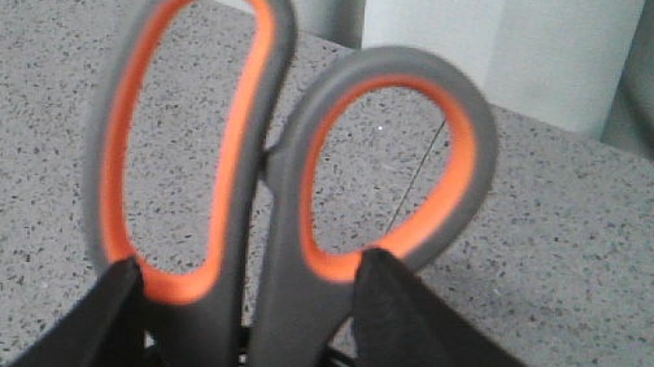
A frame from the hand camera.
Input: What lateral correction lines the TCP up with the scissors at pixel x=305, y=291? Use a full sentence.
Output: With respect to the gripper tips, the lateral displacement of the scissors at pixel x=305, y=291 is 9 mm right.
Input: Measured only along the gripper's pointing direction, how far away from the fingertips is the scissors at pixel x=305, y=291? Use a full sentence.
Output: The remaining forward travel before the fingers are even with the scissors at pixel x=305, y=291 is 6 mm.
